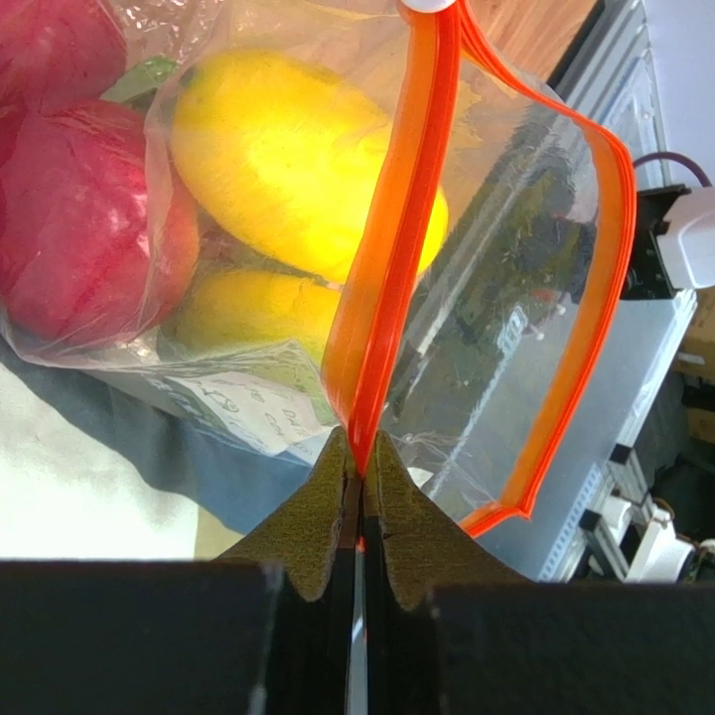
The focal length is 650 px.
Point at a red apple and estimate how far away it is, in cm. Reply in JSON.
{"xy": [75, 269], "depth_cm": 16.3}
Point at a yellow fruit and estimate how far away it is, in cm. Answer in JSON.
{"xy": [274, 200], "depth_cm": 17.8}
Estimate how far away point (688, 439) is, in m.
4.062
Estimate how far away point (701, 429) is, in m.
4.042
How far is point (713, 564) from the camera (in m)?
1.053
